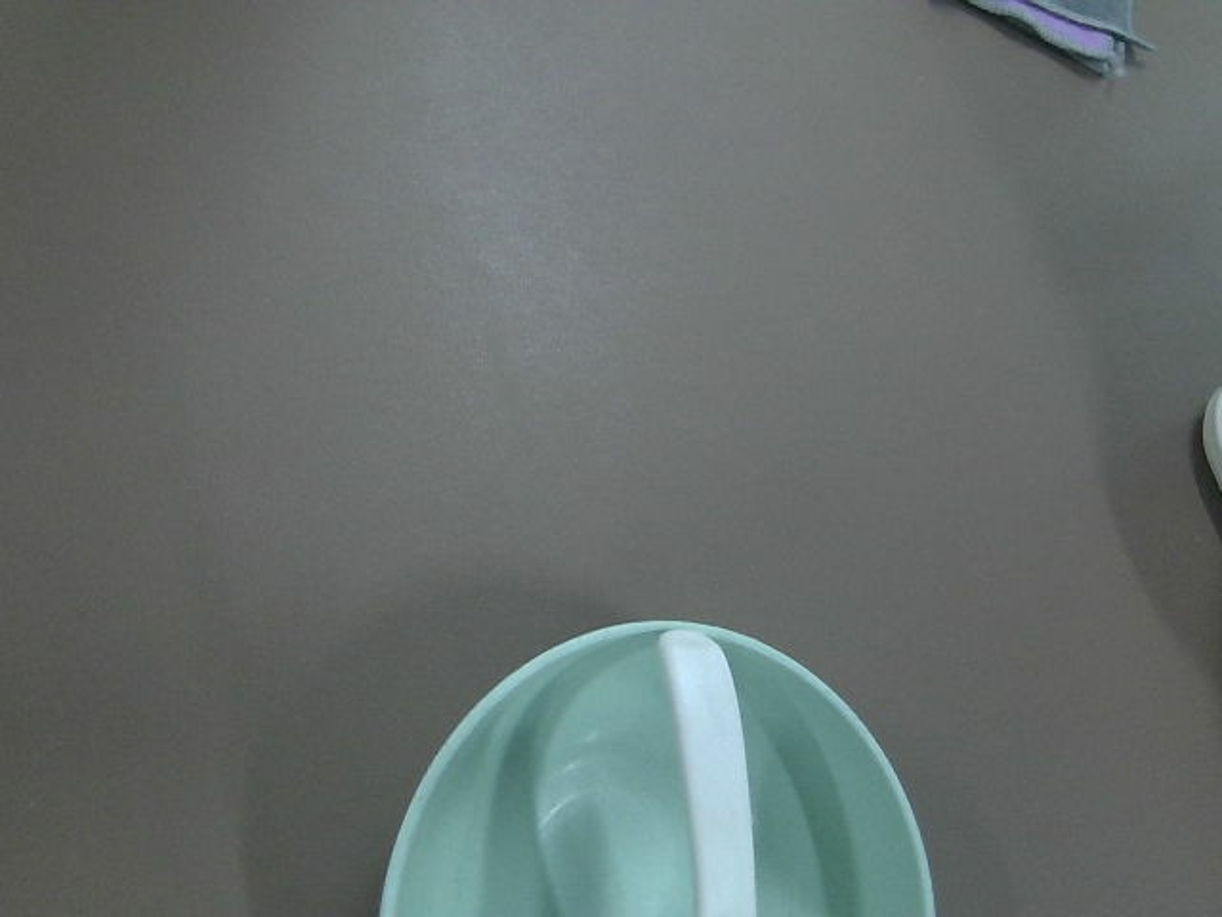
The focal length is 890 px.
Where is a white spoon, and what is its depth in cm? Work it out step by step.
Pixel: (705, 784)
Edges: (685, 777), (745, 769)
Size in the image = √((745 - 685)² + (777 - 769)²) = 61 px
Actual size ≈ 1.4 cm
Distance from the camera = focal length × actual size / size in the image = 890 × 1.4 / 61 = 20.4 cm
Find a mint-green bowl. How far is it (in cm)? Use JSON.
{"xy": [459, 803], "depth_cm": 21.7}
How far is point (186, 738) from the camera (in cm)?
23.2
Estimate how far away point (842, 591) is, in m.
0.306
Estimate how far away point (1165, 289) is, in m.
0.408
